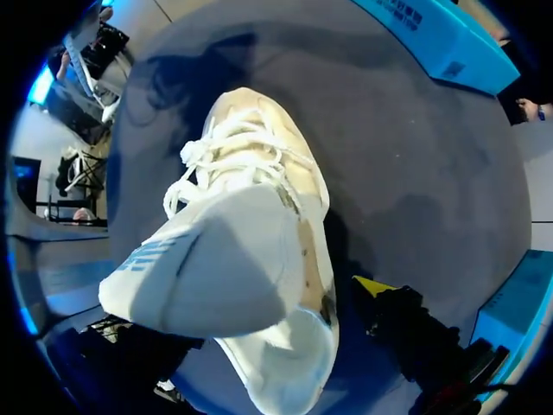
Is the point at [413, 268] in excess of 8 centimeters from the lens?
yes
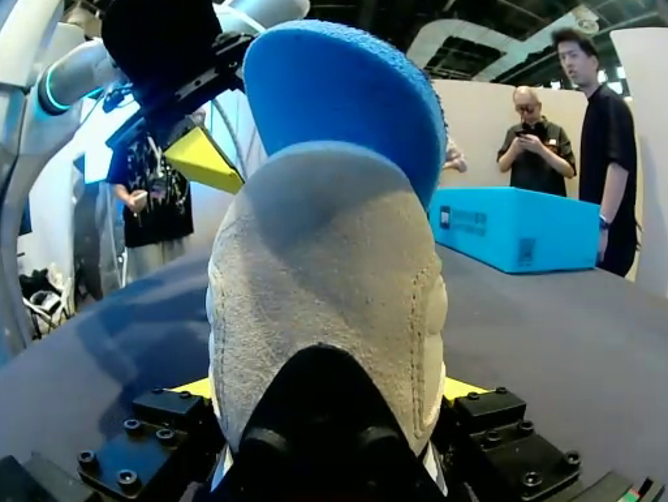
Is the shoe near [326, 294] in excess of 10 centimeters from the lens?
no
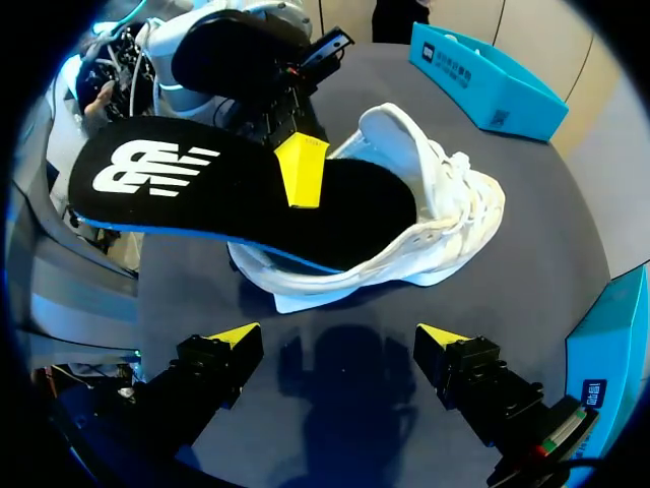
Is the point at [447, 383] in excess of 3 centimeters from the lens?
yes
